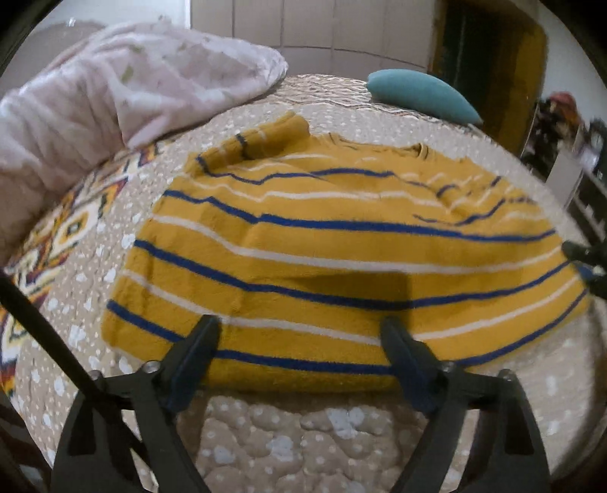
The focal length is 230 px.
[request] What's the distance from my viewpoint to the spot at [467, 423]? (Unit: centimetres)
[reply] 8
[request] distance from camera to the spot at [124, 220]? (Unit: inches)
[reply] 7
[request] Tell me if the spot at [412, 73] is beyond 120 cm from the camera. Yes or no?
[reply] no
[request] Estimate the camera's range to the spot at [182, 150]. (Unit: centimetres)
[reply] 29
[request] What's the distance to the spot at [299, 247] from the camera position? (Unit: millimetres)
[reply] 128
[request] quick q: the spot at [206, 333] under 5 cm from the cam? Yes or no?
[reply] no
